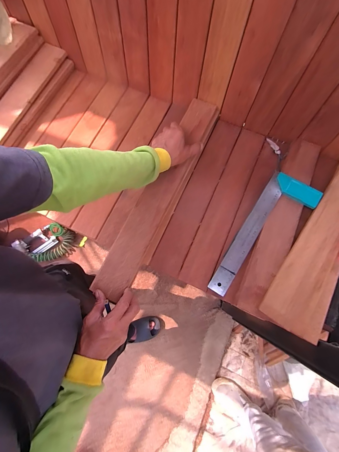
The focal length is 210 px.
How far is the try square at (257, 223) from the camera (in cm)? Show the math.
Edge pixels: (296, 180), (222, 297)
True span ~ 29.3 cm
Span in the image = sqrt((296 - 222)**2 + (297 - 180)**2) = 138 px
Depth = focal length * true span / span in the image = 210 * 29.3 / 138 = 44.6 cm
